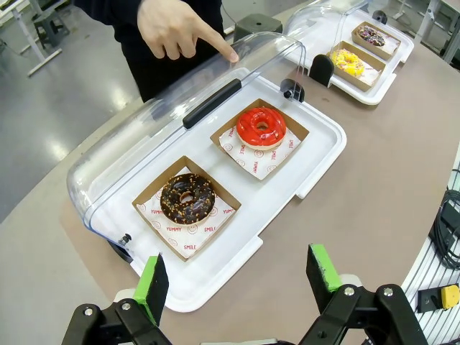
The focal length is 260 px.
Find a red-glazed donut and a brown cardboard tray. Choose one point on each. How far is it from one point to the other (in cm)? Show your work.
Red-glazed donut: at (261, 127), depth ≈ 50.7 cm
Brown cardboard tray: at (184, 162), depth ≈ 46.6 cm
Gap in the image plane ≈ 16.1 cm
Depth gap = 50.7 − 46.6 = 4.1 cm
Total distance = √(gap in the image plane² + depth gap²) = √(16.1² + 4.1²) = 16.6 cm
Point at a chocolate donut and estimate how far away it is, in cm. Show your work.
Location: (189, 212)
Opposite edges: (176, 222), (199, 175)
Apparent size = √((199 − 176)² + (222 − 175)²) = 52 px
Physical size ≈ 8.8 cm
Distance from the camera = focal length × physical size ÷ apparent size = 260 × 8.8 ÷ 52 = 44.0 cm
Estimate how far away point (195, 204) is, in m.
0.42
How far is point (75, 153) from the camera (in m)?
1.56
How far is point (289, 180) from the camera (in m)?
0.46
